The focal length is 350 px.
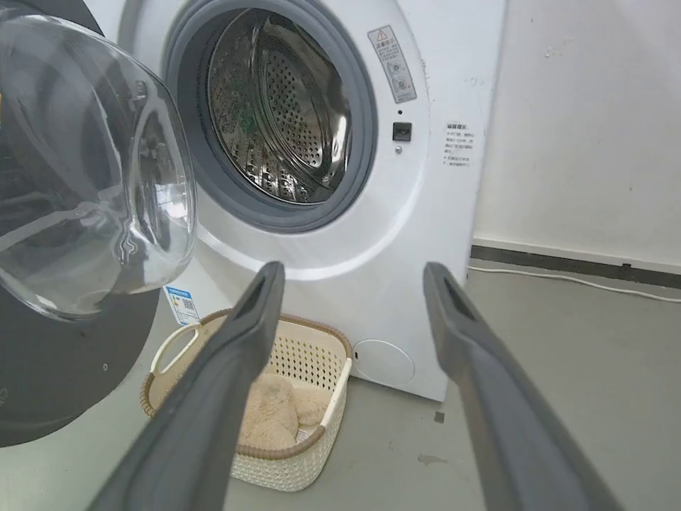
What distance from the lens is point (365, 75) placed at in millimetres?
404

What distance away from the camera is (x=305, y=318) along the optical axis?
0.628 metres

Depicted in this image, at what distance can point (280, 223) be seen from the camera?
566 millimetres

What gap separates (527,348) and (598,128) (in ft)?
1.695

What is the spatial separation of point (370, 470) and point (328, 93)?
2.450ft

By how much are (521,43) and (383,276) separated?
24.81 inches

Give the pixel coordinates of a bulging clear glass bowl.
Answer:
(63, 163)

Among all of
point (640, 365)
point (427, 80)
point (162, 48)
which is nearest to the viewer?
point (427, 80)

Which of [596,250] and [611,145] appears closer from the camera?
[611,145]

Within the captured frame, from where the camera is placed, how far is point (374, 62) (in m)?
0.390

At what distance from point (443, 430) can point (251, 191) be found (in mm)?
537

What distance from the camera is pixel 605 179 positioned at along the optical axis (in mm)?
805

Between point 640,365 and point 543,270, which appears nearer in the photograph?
point 640,365

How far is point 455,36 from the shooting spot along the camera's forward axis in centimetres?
33.2

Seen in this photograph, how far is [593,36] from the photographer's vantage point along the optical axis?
0.681 metres

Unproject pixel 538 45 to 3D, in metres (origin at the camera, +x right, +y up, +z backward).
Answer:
(0.425, 0.452, -0.724)

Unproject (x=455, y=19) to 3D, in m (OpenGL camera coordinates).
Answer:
(0.110, 0.225, -0.325)

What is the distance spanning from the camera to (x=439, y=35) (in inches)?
13.25
